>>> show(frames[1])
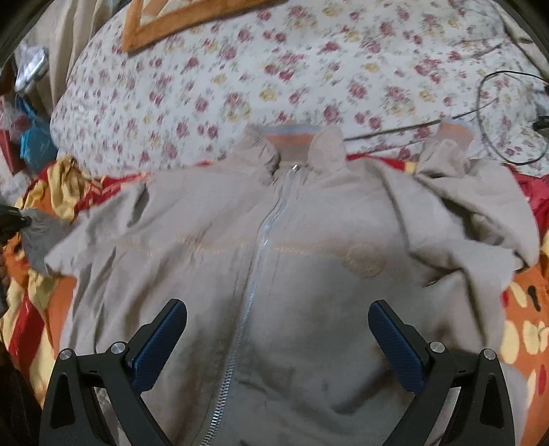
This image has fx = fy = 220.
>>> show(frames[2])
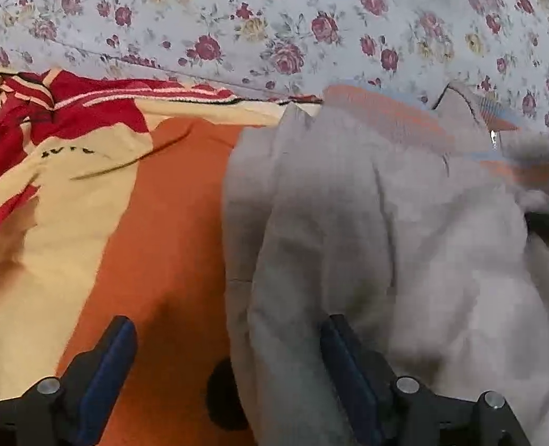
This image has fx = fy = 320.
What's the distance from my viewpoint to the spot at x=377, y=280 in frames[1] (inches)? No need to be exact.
6 inches
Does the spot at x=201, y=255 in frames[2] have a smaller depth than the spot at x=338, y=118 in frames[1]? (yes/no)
yes
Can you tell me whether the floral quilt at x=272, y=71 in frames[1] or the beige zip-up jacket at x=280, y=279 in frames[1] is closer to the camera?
the beige zip-up jacket
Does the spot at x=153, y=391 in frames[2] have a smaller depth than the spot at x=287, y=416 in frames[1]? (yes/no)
no
